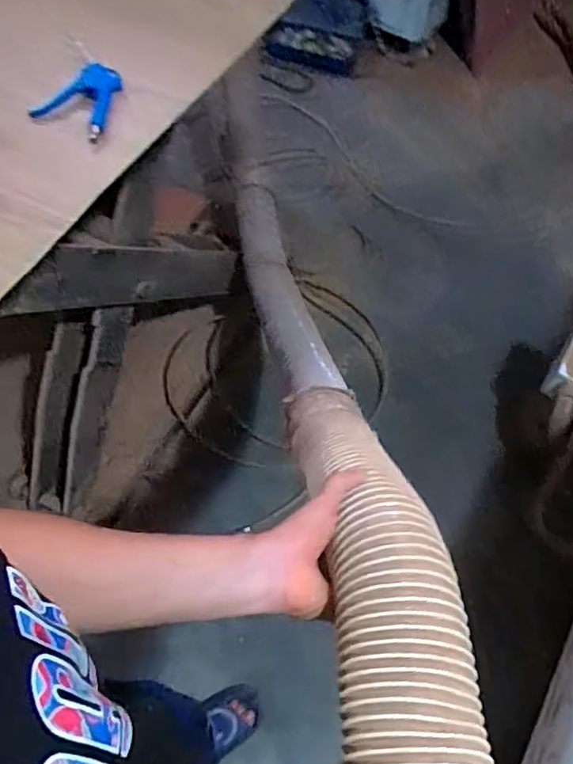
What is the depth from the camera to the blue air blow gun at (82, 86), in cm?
84.3
